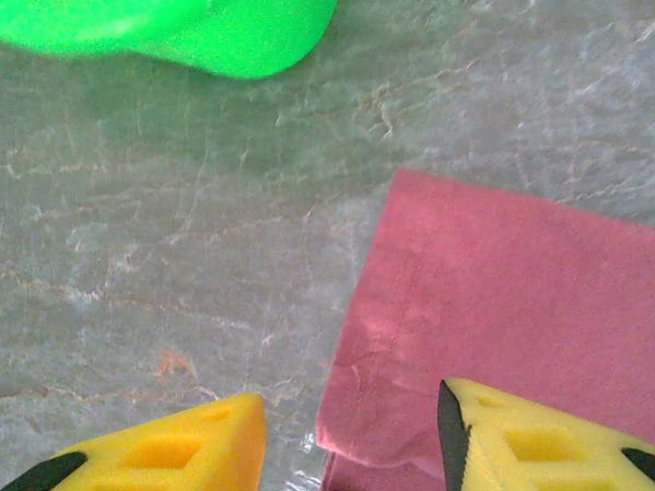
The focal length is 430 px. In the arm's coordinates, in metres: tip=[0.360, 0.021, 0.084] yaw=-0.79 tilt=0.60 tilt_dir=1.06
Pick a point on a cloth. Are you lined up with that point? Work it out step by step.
Cloth: pixel (562, 307)
Going straight down, the gripper lands at: (388, 357)
Error right in the picture ≈ 0.063 m
Error up in the picture ≈ 0.018 m
Picture right, in the arm's axes = (cos(yaw), sin(yaw)) = (cos(-0.79), sin(-0.79)) = (0.704, -0.710)
Picture up, in the arm's axes = (-sin(yaw), cos(yaw)) = (0.710, 0.704)
Move = error right * picture right + error up * picture up = 0.063 * (0.704, -0.710) + 0.018 * (0.710, 0.704) = (0.057, -0.032) m
Goal = tip + move = (0.360, 0.021) + (0.057, -0.032) = (0.417, -0.011) m
Length of the move = sqrt(0.057^2 + (-0.032)^2) = 0.065 m
Lined up (within 0.02 m)? 0.065 >= 0.02, so no
